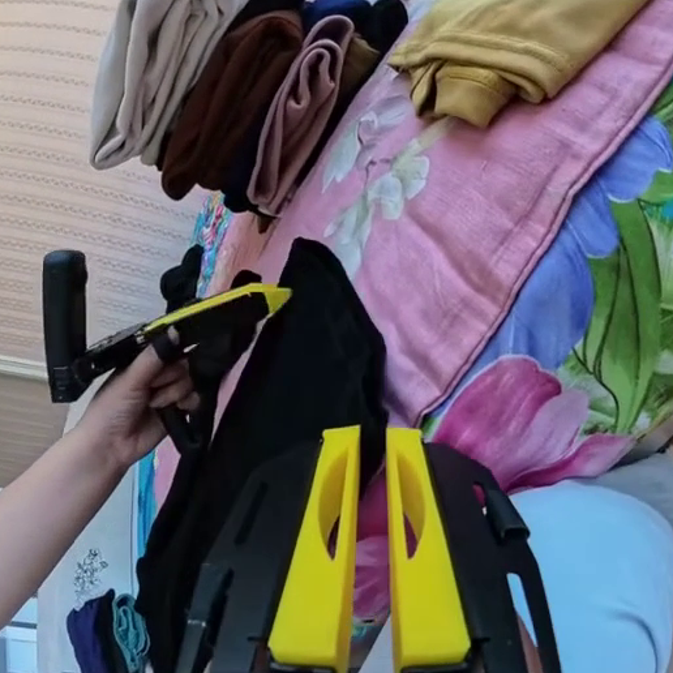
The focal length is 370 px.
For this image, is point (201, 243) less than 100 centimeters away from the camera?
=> No
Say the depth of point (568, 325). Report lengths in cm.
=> 15.3 centimeters
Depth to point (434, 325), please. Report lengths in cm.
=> 20.2 centimeters
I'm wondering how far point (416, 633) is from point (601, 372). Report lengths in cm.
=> 16.5 centimeters
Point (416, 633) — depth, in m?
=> 0.049 meters
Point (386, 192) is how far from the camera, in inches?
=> 10.7 inches
